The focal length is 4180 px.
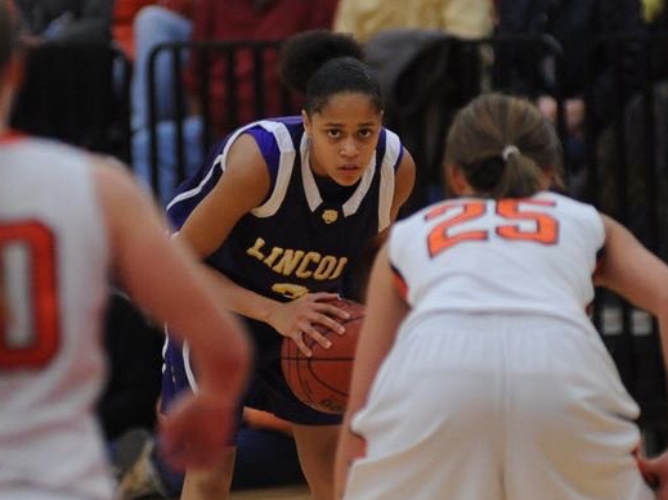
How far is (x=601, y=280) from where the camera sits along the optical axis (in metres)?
8.81

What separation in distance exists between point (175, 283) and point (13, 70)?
0.41m

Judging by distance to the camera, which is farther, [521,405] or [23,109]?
[23,109]

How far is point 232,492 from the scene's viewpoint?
1766 centimetres

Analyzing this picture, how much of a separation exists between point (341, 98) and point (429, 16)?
7.05m

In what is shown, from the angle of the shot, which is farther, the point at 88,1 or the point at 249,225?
the point at 88,1

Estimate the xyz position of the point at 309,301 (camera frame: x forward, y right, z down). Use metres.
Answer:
(11.79, -0.07, 0.15)

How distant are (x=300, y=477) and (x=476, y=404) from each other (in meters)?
9.91

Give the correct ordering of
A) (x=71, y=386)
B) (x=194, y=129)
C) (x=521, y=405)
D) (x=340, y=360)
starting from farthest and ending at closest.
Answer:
(x=194, y=129) > (x=340, y=360) > (x=521, y=405) > (x=71, y=386)

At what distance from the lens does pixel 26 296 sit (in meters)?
6.05

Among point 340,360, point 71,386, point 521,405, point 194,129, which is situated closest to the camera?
point 71,386

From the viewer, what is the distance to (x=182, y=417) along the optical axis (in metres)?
6.69

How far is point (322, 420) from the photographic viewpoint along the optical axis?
488 inches

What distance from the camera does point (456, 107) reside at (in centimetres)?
1790

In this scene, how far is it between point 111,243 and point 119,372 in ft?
39.7

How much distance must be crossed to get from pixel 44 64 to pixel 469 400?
418 inches

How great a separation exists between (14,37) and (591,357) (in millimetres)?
2382

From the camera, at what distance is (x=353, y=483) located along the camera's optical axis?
27.8ft

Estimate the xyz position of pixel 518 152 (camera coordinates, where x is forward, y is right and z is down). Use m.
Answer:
(8.73, 0.38, -0.20)

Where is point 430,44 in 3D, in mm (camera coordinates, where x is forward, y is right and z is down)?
(17470, 404, -861)

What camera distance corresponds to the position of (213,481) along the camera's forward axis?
39.1 feet

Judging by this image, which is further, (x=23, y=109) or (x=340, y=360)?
(x=23, y=109)

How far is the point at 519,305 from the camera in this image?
828 centimetres
